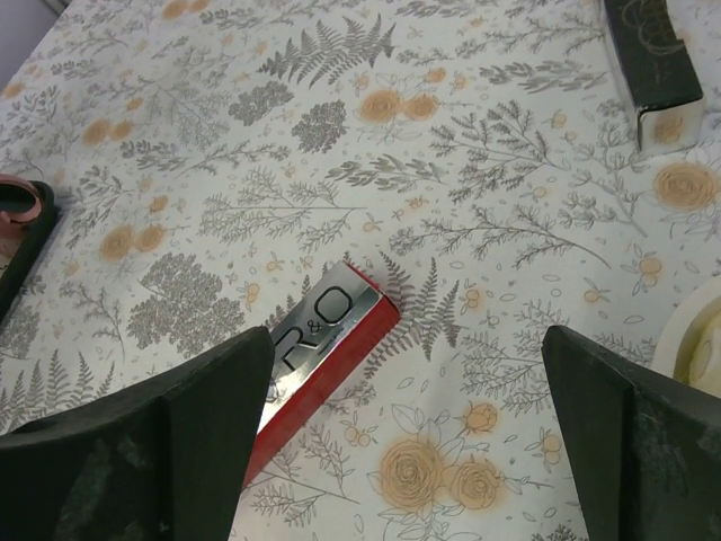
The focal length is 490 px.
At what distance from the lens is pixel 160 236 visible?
482 mm

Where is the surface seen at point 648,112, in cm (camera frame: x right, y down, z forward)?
(18.6, -10.2, 29.6)

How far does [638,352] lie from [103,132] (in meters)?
0.601

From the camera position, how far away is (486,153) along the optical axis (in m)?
0.384

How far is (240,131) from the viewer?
0.506 meters

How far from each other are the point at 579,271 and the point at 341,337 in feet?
0.538

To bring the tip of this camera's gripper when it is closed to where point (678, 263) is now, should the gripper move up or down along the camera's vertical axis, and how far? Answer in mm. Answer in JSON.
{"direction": "up", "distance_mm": 25}

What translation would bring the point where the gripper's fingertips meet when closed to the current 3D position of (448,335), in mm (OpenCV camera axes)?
(47, 25, 182)

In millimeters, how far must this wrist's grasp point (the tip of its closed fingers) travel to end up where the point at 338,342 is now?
169

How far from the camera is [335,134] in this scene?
45.5 cm

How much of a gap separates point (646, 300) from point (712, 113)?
0.155m

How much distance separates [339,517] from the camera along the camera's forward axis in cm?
30.6

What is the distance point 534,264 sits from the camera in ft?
1.077

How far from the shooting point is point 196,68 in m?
0.585

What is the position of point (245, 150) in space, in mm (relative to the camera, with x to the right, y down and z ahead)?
(-111, -117, 491)

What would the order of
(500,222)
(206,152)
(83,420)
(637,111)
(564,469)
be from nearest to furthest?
1. (83,420)
2. (564,469)
3. (637,111)
4. (500,222)
5. (206,152)

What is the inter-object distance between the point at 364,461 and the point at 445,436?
5.6cm

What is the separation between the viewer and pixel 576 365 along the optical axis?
0.117 metres

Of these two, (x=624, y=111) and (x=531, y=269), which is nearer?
(x=531, y=269)

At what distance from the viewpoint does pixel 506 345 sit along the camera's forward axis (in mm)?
312

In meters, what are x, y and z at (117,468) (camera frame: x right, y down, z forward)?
(-0.036, 0.030, 0.076)

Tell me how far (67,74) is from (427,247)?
0.595m

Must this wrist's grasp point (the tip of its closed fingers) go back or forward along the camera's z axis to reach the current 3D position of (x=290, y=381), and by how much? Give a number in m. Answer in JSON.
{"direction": "forward", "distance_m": 0.165}

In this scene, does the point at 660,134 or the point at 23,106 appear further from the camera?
the point at 23,106

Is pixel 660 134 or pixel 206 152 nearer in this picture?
pixel 660 134

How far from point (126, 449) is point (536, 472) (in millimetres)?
256

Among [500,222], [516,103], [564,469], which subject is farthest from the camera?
[516,103]
